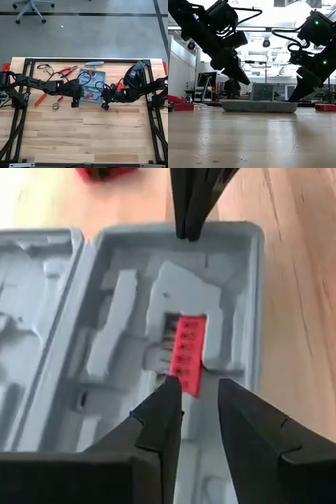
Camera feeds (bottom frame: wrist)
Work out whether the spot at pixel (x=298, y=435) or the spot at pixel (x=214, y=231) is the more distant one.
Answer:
The spot at pixel (x=214, y=231) is the more distant one.
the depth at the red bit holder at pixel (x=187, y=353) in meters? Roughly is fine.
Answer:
About 0.17 meters from the camera.
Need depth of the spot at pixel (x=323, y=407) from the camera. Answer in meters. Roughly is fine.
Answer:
0.16 meters or so.
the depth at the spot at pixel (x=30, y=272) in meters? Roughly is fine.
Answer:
I'd say 0.24 meters.
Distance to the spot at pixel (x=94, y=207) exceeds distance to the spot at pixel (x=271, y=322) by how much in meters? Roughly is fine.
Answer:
The gap is 0.08 meters.
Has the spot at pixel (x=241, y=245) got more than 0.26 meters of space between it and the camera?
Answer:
Nope.
